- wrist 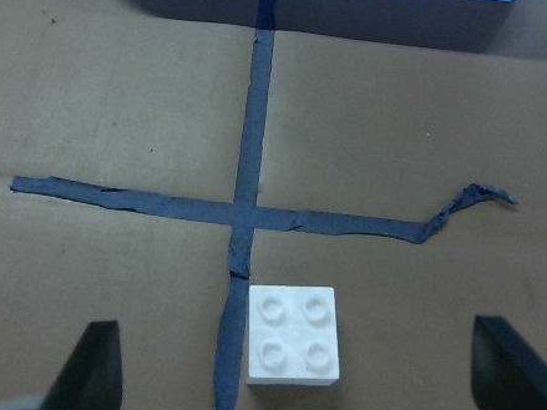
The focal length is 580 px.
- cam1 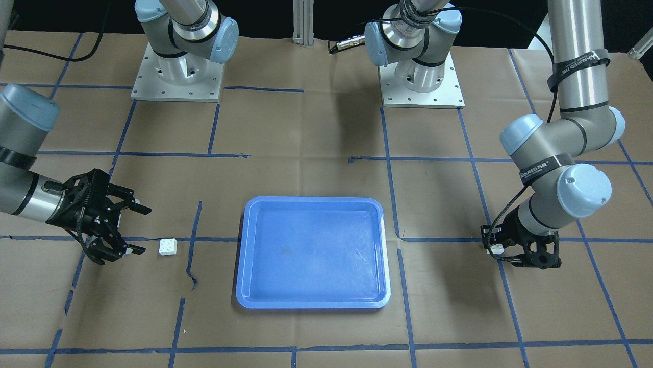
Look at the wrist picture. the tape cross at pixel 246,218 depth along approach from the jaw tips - 9.3 cm
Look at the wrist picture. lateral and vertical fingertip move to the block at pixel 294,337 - Right 0.4 cm, down 2.3 cm
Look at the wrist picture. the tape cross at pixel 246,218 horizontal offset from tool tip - Left 1.4 cm
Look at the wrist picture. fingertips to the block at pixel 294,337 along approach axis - 4.4 cm
